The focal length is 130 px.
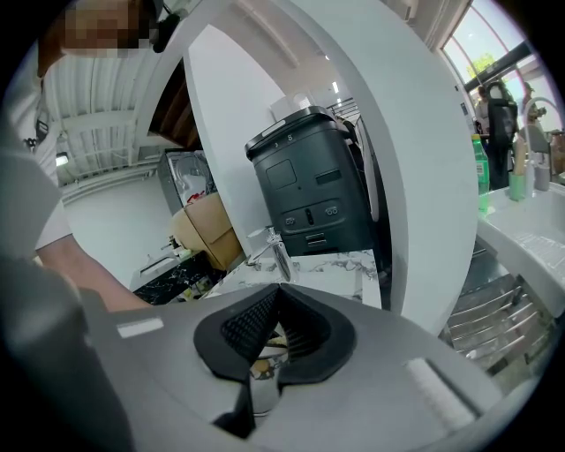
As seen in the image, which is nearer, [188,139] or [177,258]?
[177,258]

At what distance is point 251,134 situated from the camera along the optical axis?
3.499ft

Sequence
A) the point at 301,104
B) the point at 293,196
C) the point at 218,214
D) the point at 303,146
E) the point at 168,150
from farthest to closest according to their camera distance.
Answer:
the point at 301,104, the point at 168,150, the point at 218,214, the point at 293,196, the point at 303,146

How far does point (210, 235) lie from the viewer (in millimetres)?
744

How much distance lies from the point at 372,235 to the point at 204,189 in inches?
70.90

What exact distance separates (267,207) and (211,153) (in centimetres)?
50.8

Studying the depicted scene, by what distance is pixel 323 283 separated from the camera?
0.310 m

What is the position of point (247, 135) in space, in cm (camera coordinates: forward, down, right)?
(102.4, -73.7, -28.7)

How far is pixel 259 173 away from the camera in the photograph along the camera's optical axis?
74.6 centimetres

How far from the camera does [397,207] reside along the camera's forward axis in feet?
0.979

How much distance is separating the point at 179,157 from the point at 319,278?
1.923 metres

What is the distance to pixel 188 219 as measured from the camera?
0.674 meters

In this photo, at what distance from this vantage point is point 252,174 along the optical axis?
98.0 cm

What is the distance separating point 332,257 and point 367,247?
41.7cm

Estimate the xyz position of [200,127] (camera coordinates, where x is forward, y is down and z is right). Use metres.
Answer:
(0.711, -0.627, -0.538)

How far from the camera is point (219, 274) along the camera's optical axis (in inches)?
34.17
